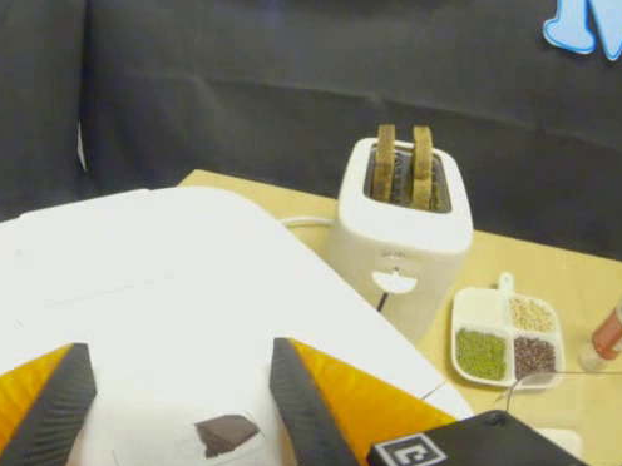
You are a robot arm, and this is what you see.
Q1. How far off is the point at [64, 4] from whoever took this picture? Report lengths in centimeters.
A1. roughly 52cm

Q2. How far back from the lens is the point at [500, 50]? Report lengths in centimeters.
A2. roughly 54cm

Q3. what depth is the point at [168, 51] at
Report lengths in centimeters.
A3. roughly 63cm

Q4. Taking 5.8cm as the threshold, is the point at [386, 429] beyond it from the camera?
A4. yes

